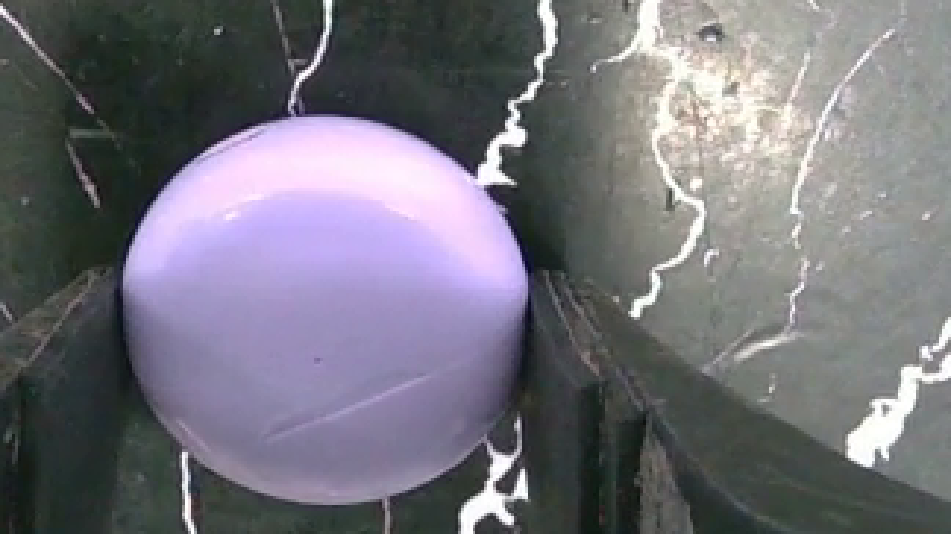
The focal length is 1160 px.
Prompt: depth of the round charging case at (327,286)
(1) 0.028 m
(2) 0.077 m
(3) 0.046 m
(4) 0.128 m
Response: 4

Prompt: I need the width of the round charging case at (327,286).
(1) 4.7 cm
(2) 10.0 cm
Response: 1

